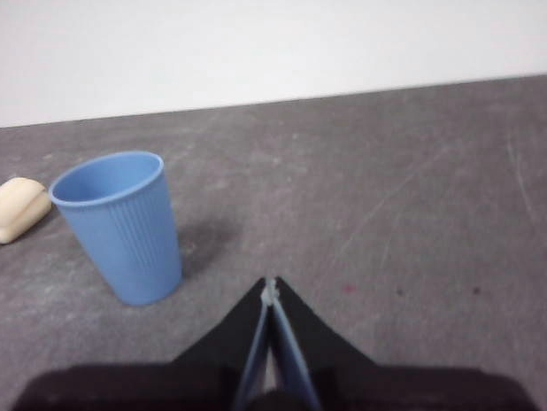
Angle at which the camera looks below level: 31°
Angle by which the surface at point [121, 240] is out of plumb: 7°
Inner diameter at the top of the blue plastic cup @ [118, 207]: 7.5 cm
